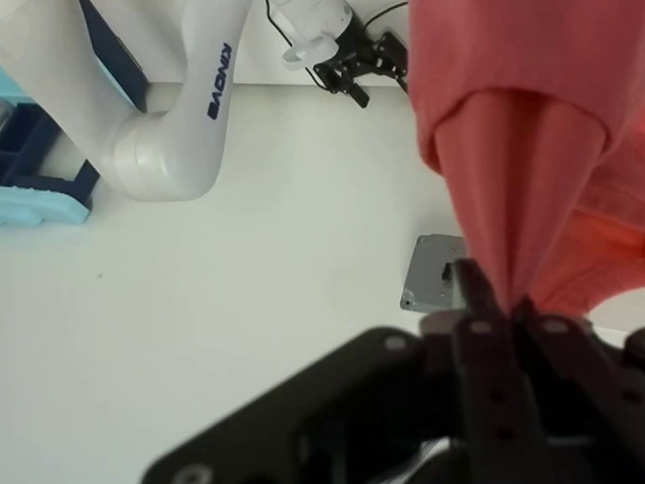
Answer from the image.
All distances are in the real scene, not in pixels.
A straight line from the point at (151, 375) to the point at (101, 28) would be 0.587 meters long.
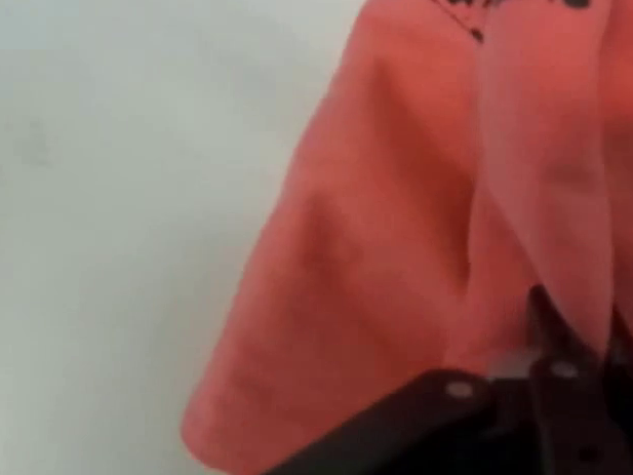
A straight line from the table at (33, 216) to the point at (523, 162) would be 0.150 meters long.
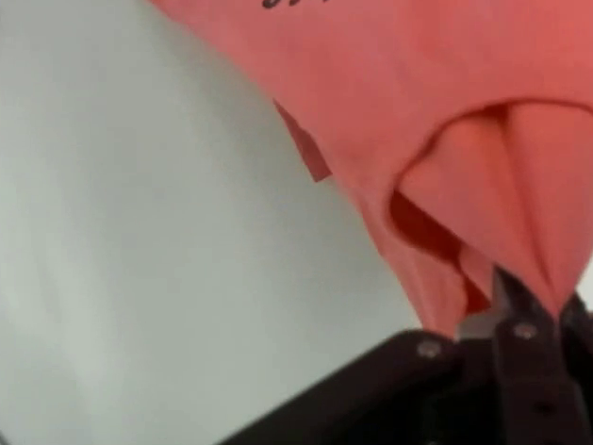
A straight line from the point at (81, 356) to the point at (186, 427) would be 0.095 meters long.
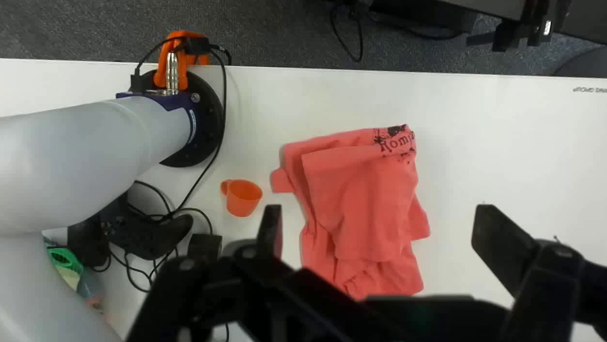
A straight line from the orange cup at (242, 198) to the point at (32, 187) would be 0.338 meters long.
